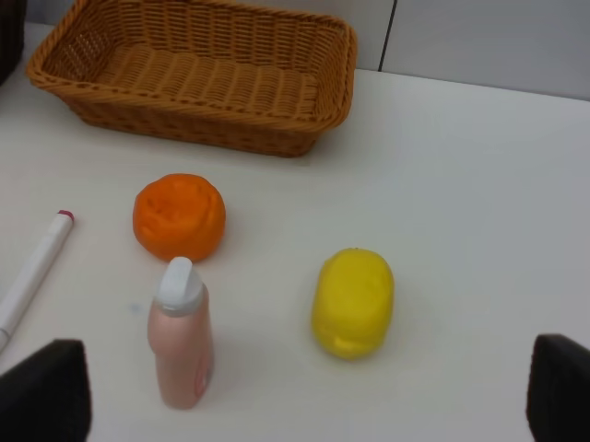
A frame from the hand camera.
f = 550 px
lens-to-point [458, 319] distance - 0.447 metres.
point [182, 407] distance from viewpoint - 0.378 metres.
point [383, 285] z distance from camera - 0.391 metres.
camera depth of point [520, 390] - 0.410 metres.
